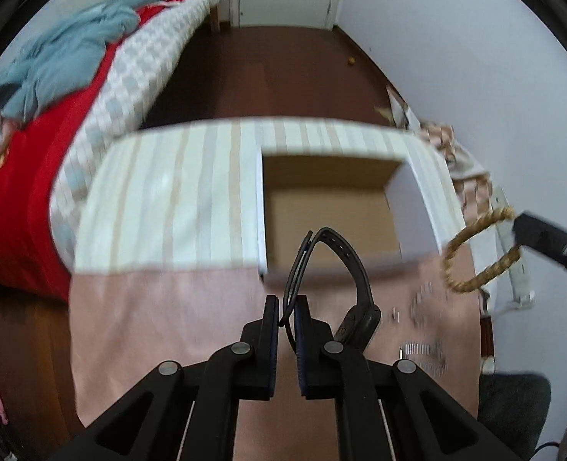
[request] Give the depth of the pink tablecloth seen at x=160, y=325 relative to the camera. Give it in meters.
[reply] 0.209 meters
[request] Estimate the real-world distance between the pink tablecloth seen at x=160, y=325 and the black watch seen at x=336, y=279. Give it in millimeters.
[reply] 198 millimeters
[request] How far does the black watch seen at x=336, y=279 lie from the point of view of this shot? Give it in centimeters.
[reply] 24.8 centimeters
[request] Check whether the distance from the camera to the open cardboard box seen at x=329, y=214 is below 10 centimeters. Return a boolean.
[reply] false
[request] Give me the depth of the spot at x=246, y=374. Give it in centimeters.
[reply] 6.7 centimeters
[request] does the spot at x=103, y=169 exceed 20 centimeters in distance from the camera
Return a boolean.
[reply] true
